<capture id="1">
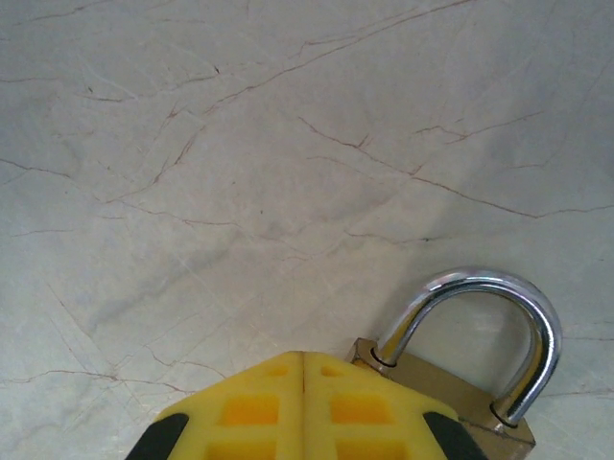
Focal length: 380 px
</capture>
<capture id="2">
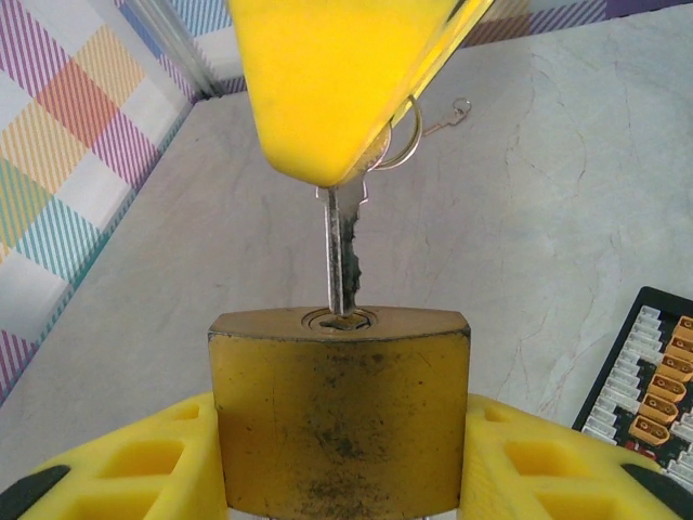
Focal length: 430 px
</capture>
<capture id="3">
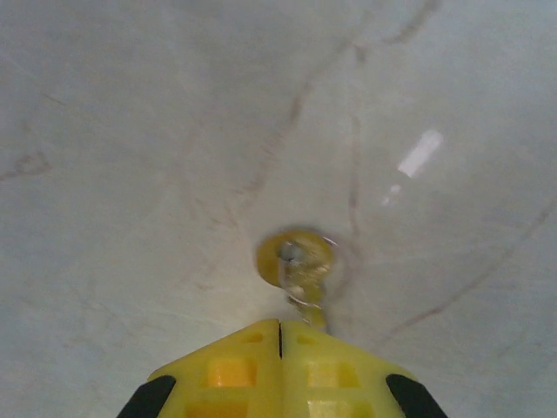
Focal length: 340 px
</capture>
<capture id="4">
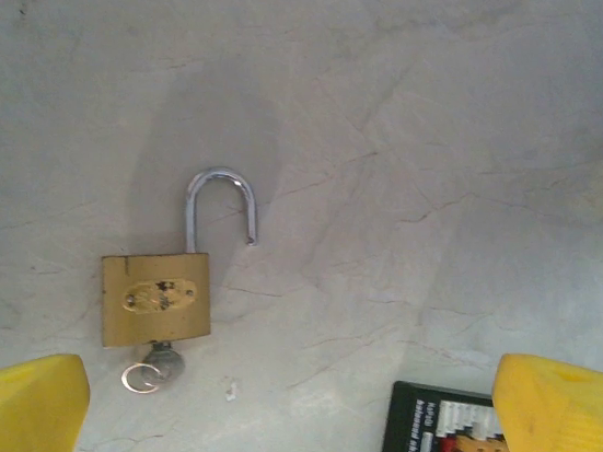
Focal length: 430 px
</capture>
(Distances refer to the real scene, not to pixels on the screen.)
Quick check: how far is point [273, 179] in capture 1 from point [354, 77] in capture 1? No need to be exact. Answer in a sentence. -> Measured point to point, point [273, 179] in capture 1 and point [354, 77] in capture 1 are 32 mm apart.
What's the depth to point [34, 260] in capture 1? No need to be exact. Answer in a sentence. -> The z-distance from the camera to point [34, 260] in capture 1 is 120 mm.
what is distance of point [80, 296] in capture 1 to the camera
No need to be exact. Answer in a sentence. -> Measured from the camera, point [80, 296] in capture 1 is 120 mm away.
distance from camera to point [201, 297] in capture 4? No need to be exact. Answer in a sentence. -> The distance between the lens and point [201, 297] in capture 4 is 200 mm.
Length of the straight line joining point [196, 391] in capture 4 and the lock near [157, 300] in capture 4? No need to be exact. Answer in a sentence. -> The distance from point [196, 391] in capture 4 to the lock near [157, 300] in capture 4 is 55 mm.
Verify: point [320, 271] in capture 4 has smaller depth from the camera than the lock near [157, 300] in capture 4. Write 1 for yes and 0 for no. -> 0
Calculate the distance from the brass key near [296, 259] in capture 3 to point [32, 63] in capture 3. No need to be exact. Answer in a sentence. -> The Euclidean distance from the brass key near [296, 259] in capture 3 to point [32, 63] in capture 3 measures 75 mm.
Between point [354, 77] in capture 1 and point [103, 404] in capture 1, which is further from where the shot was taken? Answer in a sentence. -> Depth comparison of point [103, 404] in capture 1 and point [354, 77] in capture 1: the farther is point [103, 404] in capture 1.
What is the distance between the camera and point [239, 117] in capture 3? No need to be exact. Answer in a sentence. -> The z-distance from the camera to point [239, 117] in capture 3 is 77 mm.
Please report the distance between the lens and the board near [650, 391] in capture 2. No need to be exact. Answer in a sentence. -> The depth of the board near [650, 391] in capture 2 is 248 mm.
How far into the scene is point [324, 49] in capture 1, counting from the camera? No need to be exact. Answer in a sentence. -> The camera is separated from point [324, 49] in capture 1 by 88 mm.
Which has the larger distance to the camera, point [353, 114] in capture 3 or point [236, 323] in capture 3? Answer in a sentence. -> Comparing how far point [353, 114] in capture 3 and point [236, 323] in capture 3 are from the camera, the farther is point [236, 323] in capture 3.
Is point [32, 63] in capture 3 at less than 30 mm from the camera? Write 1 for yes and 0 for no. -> 0
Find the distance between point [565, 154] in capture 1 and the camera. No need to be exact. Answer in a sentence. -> From the lens, point [565, 154] in capture 1 is about 84 mm away.
